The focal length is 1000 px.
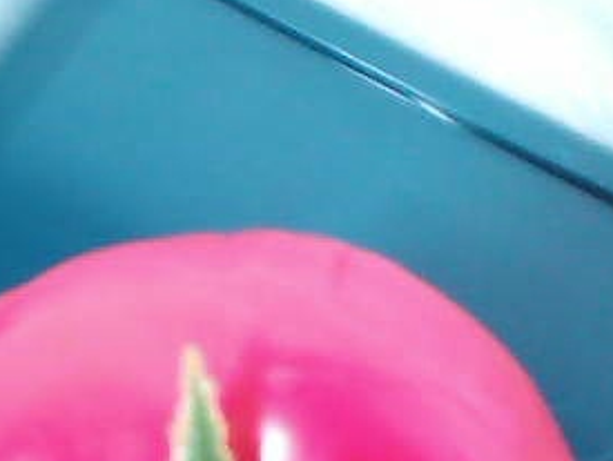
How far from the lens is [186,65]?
0.258 meters

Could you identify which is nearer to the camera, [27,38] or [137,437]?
[137,437]

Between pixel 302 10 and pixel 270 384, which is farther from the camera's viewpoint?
pixel 302 10

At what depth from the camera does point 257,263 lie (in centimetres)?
9.3

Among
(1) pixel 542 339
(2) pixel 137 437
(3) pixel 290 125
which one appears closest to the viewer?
(2) pixel 137 437

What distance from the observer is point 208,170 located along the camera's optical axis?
0.247m

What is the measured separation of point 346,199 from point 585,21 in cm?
7.9

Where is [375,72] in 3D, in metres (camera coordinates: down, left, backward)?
(-0.039, -0.017, -0.257)

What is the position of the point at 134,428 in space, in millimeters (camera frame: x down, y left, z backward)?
(15, 13, -74)

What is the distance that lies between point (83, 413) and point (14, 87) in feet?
0.636

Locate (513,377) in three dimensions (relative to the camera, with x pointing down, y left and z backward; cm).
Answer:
(1.4, -1.9, -9.3)

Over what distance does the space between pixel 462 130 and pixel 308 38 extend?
45 millimetres

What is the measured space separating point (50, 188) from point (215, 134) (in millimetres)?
43

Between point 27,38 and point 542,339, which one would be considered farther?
point 27,38

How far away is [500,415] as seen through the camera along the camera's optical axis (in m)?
0.085

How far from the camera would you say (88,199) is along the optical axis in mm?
244

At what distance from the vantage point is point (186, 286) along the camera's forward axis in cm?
8.7

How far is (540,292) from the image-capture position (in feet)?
0.775

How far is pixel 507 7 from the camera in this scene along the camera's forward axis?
269 mm

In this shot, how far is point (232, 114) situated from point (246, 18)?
2.8cm

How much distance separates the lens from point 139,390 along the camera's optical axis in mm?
76

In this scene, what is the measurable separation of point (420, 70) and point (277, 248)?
0.167 meters

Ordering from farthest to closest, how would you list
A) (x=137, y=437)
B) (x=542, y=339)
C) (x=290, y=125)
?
(x=290, y=125) > (x=542, y=339) > (x=137, y=437)
